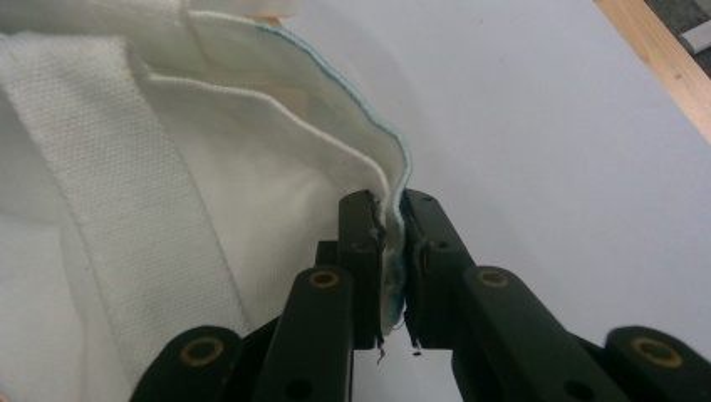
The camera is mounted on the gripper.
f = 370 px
- Range to the spot at 391,99?
[A] 206 millimeters
[B] 26 millimeters
[C] 104 millimeters
[D] 52 millimeters
- A
- Guess how far the spot at 69,364 is from the lens.
[A] 238 millimeters
[B] 143 millimeters
- B
- Along the viewing direction, how far away is the spot at 574,201?
[A] 112 millimeters
[B] 354 millimeters
[C] 629 millimeters
[D] 200 millimeters
- D
- how far apart the spot at 602,220 and the spot at 69,364
[A] 119 millimeters
[B] 1244 millimeters
[C] 569 millimeters
[D] 261 millimeters
- D
- Camera distance of the spot at 663,29?
[A] 167 millimeters
[B] 254 millimeters
- B
- What's the distance from my viewpoint to the spot at 564,49?
[A] 224 millimeters
[B] 421 millimeters
- A
- For this image, determine the depth of the spot at 602,220.
[A] 199 millimeters
[B] 403 millimeters
- A
